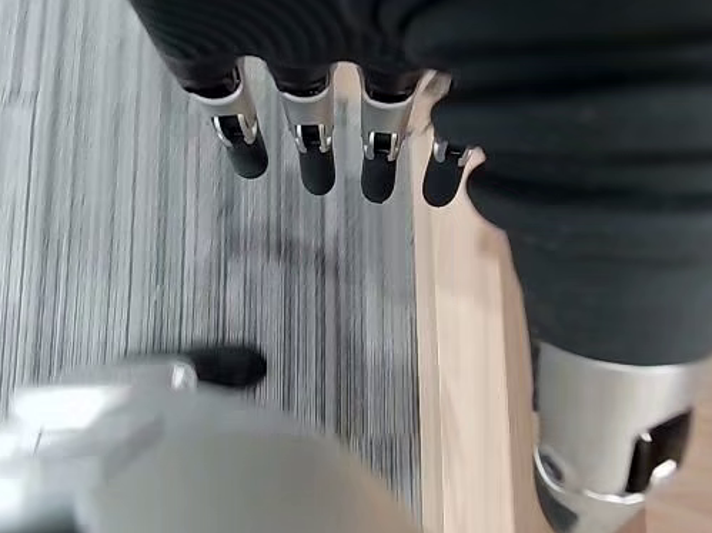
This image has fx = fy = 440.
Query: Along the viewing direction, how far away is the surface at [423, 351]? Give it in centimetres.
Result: Roughly 66.1 centimetres.
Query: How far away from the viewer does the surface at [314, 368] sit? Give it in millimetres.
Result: Roughly 634 millimetres.
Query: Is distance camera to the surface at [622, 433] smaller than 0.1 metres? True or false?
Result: True.
